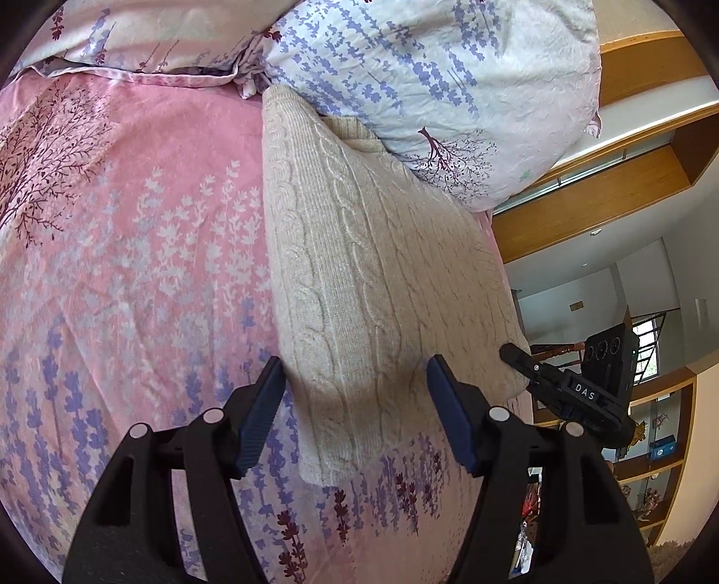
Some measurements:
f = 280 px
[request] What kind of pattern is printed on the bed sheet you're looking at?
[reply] It has a pattern of flowers and leafy sprigs in white, purple and dark red.
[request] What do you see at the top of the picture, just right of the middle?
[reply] A pillow
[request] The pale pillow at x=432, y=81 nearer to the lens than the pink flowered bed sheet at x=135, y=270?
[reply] Nope
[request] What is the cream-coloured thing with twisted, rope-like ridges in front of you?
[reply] It is a cable-knit garment, like a sweater, lying folded on the bed.
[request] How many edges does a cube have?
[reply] Twelve
